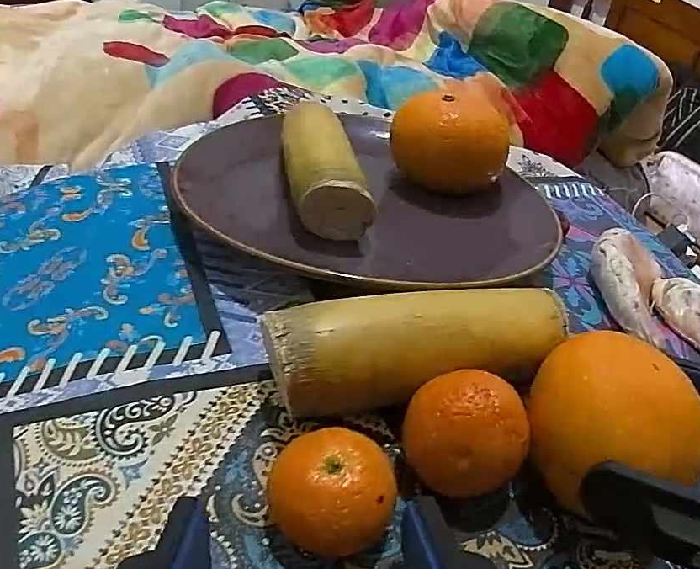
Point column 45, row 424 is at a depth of 13.8 cm.
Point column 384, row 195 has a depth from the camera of 27.9 cm.
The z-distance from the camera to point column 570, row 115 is 64.6 cm.
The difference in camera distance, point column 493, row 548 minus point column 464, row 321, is -2.9 cm.
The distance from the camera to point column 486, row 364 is 16.1 cm.
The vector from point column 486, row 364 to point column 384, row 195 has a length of 14.1 cm.
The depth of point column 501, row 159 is 27.2 cm.
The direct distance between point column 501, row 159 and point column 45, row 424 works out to 25.0 cm.
